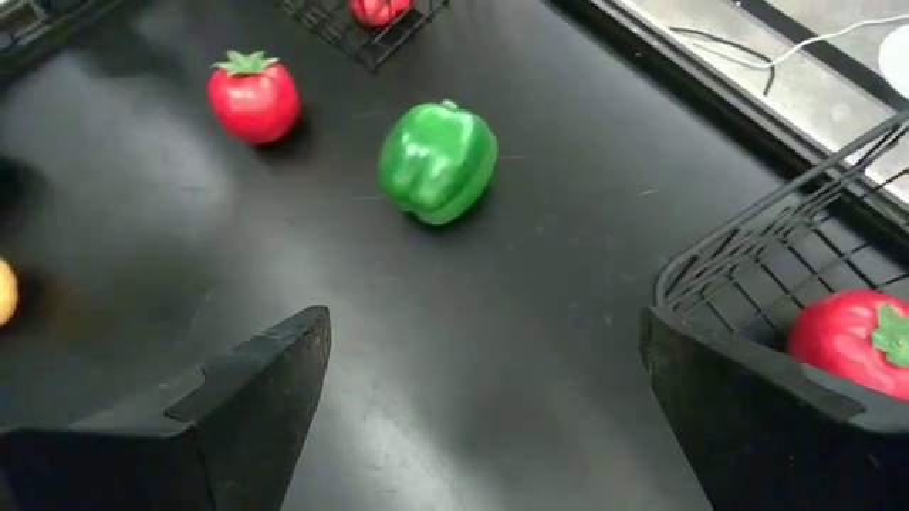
**Question:** Distance from the jaw tips to the green pepper along the approach axis?
**Answer:** 226 millimeters.

**Question:** gripper has to go right for the green pepper? Write 1 for yes and 0 for no.
**Answer:** 0

